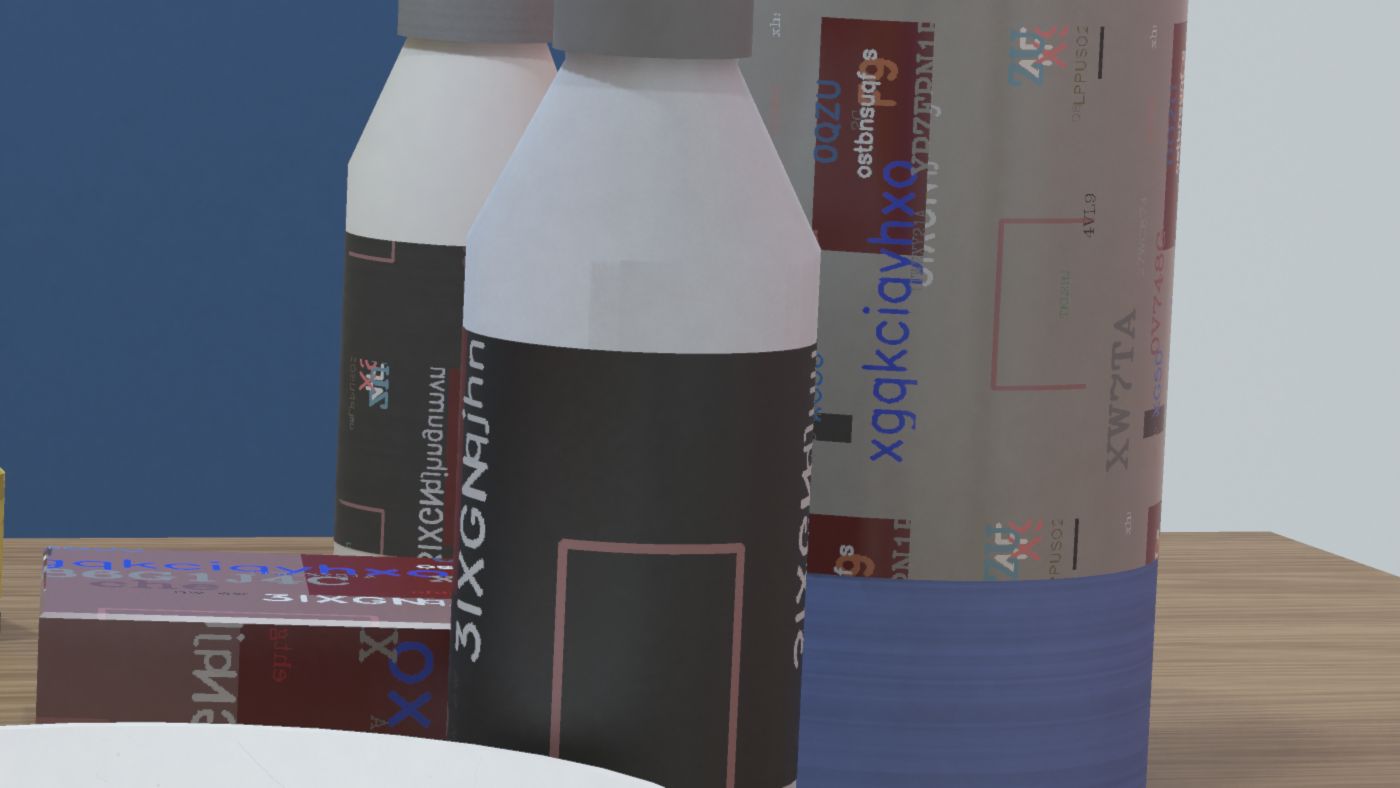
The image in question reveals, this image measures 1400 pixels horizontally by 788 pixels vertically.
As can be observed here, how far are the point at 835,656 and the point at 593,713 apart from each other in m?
0.077

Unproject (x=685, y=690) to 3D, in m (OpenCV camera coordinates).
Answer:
(-0.002, 0.044, 0.922)

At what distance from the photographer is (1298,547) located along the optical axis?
1.333 metres

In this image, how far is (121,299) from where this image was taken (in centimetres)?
160.7

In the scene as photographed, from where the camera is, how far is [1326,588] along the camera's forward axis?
1.275 m

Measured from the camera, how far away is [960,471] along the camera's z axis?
98.5cm

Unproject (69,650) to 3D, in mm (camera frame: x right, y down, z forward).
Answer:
(-100, 41, 987)

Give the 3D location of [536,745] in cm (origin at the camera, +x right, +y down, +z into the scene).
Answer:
(-2.4, 5.2, 92.5)

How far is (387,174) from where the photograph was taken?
1.153m

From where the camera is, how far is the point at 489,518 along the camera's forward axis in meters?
0.928

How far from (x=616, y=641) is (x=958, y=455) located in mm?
88

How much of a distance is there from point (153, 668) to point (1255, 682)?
0.250 metres

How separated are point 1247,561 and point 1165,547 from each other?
23 mm

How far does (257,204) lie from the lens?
161.6 cm

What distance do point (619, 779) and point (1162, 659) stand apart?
292 millimetres

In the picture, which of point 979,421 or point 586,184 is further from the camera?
point 979,421

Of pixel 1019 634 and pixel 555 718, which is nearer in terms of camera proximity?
pixel 555 718

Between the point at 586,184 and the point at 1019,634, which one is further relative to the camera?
the point at 1019,634

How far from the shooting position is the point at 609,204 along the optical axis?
91.6 cm

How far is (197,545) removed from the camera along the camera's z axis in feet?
4.150

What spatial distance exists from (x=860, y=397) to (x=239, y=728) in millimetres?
120
